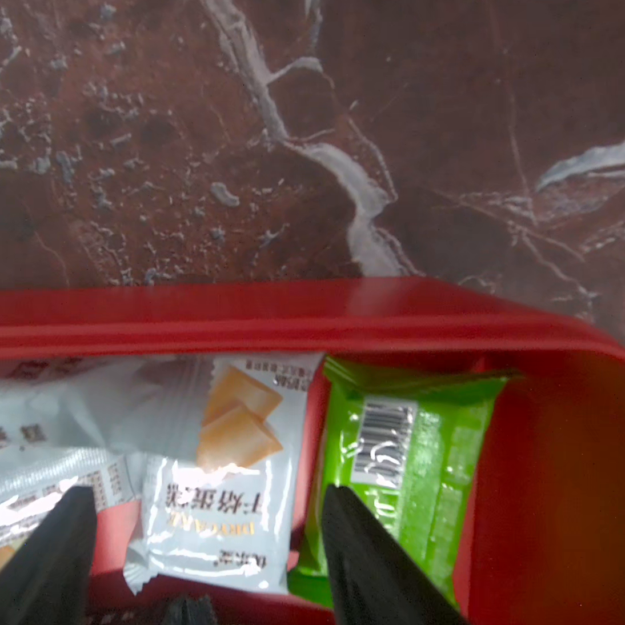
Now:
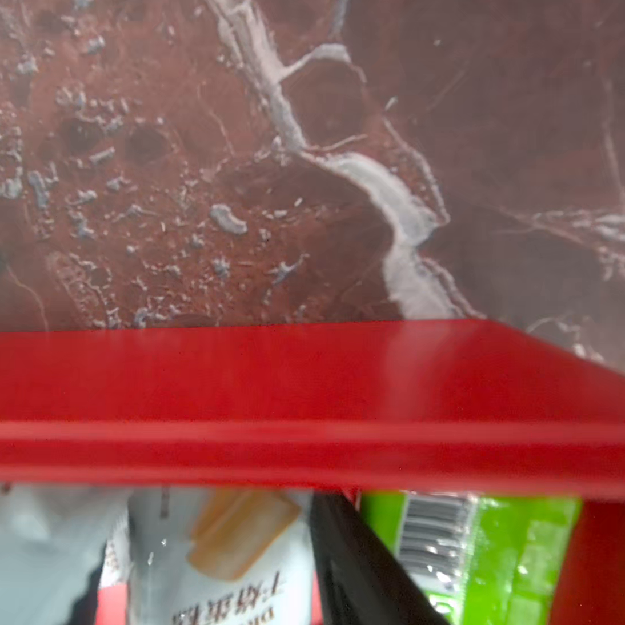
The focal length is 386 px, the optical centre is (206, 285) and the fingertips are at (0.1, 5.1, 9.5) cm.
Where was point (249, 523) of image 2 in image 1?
[236, 437]
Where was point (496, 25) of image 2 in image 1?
[432, 49]
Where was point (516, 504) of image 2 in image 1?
[444, 414]
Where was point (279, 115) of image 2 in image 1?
[267, 111]
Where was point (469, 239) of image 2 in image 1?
[412, 213]
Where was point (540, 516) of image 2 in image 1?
[461, 423]
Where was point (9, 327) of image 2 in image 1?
[34, 284]
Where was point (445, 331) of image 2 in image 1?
[395, 284]
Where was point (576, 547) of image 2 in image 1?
[488, 446]
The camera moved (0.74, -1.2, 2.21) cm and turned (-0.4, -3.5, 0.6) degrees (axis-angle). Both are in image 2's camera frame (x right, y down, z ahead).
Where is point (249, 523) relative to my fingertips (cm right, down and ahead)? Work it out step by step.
Same point in image 1: (236, 437)
Lens distortion: small
With the camera's turn undone = (236, 437) rotated by (0.4, 3.5, -0.6) degrees = (261, 434)
Disparity in y = 434 - 523 = -89 px
Pixels from centre = 434 - 285 = 149 px
Depth = (focal length * move down - pixels from centre * move ahead) / disparity = (386 * (-1.2) - 149 * 2.21) / (-89) = (-463.2 - 329.29) / (-89) = -792.49 / (-89) = 8.9 cm
Right of the camera ~ 1.0 cm
Down from the camera ~ 5.1 cm
From the fingertips = (right, down, depth) - fingertips = (1.0, 5.1, 8.9) - (0.1, 5.1, 9.5) = (0.9, 0.0, -0.6) cm
Between the fingers? yes
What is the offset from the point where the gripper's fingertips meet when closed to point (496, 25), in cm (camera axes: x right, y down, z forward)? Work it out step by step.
Same point in image 1: (432, 49)
Lens distortion: small
With the camera's turn undone = (432, 49) rotated by (0.4, 3.5, -0.6) degrees = (463, 33)
Disparity in x = 463 - 496 = -33 px
Pixels from centre = 463 - 206 = 257 px
Depth = (focal length * move right - pixels from centre * move ahead) / disparity = (386 * 0.74 - 257 * 2.21) / (-33) = (285.64 - 567.97) / (-33) = -282.33 / (-33) = 8.6 cm
Right of the camera ~ 6.5 cm
Down from the camera ~ -5.4 cm
From the fingertips = (right, down, depth) - fingertips = (6.5, -5.4, 8.6) - (0.1, 5.1, 9.5) = (6.4, -10.5, -0.9) cm
Between the fingers? no
